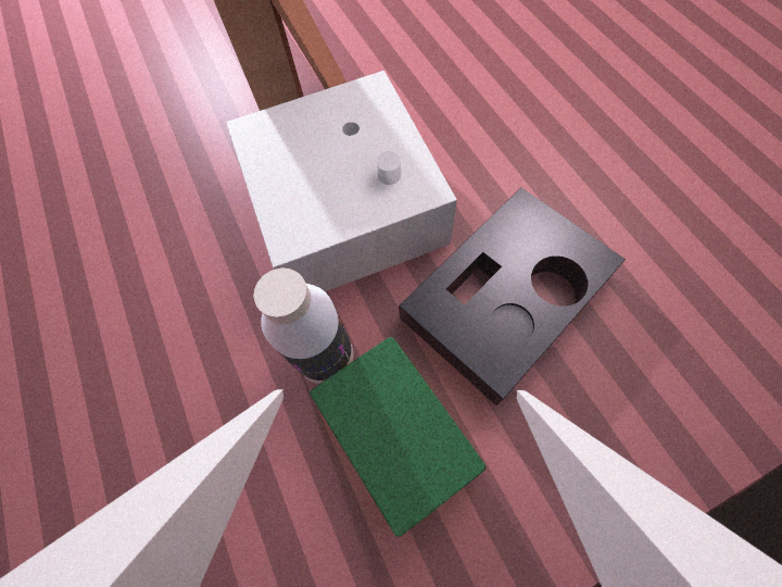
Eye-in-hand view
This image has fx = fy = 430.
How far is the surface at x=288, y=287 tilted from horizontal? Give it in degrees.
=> 0
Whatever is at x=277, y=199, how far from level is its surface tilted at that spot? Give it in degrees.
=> 0
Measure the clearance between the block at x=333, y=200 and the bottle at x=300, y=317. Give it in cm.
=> 3
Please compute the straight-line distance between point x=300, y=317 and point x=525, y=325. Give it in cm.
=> 18
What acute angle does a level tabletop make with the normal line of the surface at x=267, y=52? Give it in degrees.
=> 0
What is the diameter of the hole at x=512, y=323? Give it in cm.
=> 3
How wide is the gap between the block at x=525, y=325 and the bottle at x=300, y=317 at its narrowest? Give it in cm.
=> 5
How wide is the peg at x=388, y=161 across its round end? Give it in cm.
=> 2
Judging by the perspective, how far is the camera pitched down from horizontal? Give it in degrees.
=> 66
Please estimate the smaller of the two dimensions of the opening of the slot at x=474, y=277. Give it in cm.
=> 2
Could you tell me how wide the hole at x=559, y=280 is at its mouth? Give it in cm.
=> 5
